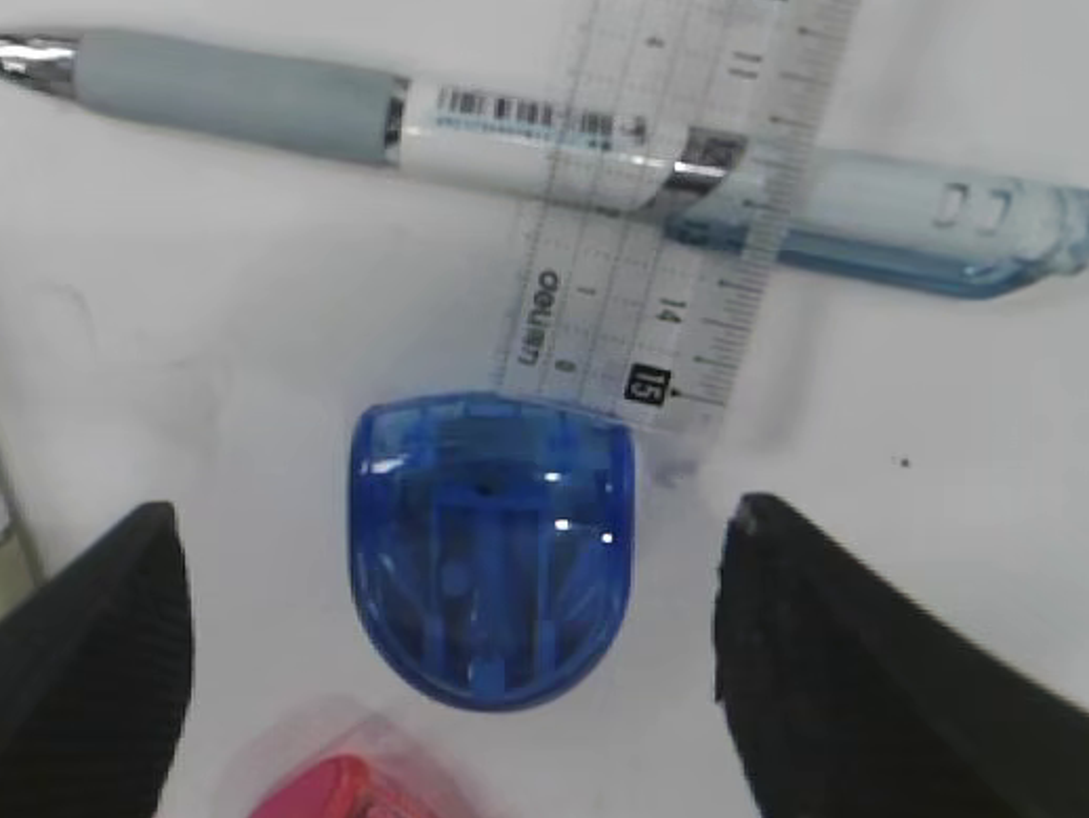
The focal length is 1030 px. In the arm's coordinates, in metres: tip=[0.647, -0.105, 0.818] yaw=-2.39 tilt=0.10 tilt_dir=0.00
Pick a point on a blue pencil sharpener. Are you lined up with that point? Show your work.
Blue pencil sharpener: at (495, 547)
Where the gripper would land: (451, 484)
Error right in the picture ≈ 0.005 m
Error up in the picture ≈ -0.009 m
Picture right, in the arm's axes = (cos(yaw), sin(yaw)) = (cos(-2.39), sin(-2.39)) = (-0.731, -0.683)
Picture up, in the arm's axes = (-sin(yaw), cos(yaw)) = (0.683, -0.731)
Move = error right * picture right + error up * picture up = 0.005 * (-0.731, -0.683) + (-0.009) * (0.683, -0.731) = (-0.010, 0.003) m
Target = tip + move = (0.647, -0.105) + (-0.010, 0.003) = (0.637, -0.102) m
Length of the move = sqrt((-0.010)^2 + 0.003^2) = 0.010 m
Lined up (within 0.02 m)? 0.010 < 0.02, so yes
